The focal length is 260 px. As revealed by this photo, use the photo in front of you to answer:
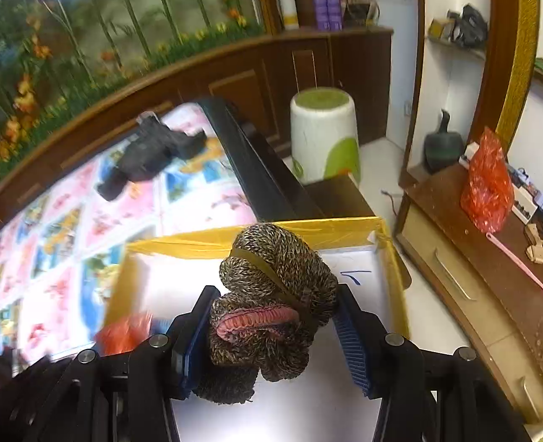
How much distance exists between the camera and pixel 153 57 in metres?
0.951

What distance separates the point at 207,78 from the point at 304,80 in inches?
18.05

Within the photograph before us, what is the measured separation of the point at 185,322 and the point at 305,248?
2.76 inches

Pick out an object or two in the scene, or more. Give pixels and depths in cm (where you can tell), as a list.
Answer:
- pink cuff (258, 319): 9.7 cm
- wooden sideboard (524, 285)

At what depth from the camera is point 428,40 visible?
0.654 m

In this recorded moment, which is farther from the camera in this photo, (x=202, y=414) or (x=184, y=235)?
(x=184, y=235)

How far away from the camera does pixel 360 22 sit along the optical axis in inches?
38.48

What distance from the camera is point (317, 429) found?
142 mm

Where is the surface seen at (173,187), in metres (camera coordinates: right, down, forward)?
(-0.140, -0.048, 0.360)

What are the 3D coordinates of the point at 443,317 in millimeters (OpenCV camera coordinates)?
(643, 361, 800)

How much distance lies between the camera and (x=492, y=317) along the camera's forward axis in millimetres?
575

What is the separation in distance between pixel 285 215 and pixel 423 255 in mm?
811

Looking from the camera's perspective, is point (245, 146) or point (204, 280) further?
point (245, 146)

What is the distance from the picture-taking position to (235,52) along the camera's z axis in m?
0.995

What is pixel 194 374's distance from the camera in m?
0.072

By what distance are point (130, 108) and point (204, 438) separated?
1.191 meters

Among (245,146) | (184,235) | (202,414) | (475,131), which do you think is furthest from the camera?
(475,131)

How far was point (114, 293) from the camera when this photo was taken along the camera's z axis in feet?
0.685
